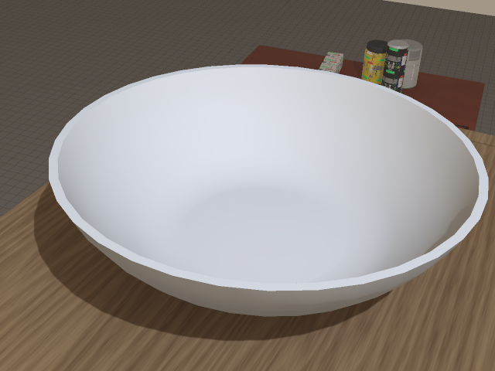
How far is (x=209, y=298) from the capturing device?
0.655 ft

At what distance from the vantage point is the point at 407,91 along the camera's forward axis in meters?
1.845

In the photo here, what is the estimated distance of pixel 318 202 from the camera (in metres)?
0.290

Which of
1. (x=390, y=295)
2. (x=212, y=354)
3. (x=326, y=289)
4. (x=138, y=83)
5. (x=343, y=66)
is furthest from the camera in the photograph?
(x=343, y=66)

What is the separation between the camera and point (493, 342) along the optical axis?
232mm

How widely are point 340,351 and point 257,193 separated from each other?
8.7 centimetres

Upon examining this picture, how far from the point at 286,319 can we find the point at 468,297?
0.066 metres

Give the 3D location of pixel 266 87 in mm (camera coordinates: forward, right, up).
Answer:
(314, 8, 43)

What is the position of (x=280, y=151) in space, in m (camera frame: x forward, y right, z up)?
(0.309, 0.014, 0.015)

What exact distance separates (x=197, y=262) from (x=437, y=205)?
0.088 metres

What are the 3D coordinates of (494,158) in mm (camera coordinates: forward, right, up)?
(333, 115, 12)

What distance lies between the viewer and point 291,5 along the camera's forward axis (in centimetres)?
410.4

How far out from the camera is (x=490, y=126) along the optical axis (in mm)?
2911

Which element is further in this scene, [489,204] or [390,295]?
[489,204]

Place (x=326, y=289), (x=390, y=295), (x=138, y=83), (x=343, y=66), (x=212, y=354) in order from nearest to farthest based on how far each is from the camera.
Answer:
(x=326, y=289)
(x=212, y=354)
(x=390, y=295)
(x=138, y=83)
(x=343, y=66)

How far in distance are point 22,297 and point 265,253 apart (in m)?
0.086

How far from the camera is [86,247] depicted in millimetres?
267

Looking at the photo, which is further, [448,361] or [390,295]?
[390,295]

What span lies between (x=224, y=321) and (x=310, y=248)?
1.84 inches

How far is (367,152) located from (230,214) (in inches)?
2.51

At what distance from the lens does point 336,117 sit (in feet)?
1.008

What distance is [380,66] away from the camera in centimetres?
183.6

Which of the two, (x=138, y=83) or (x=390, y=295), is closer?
(x=390, y=295)
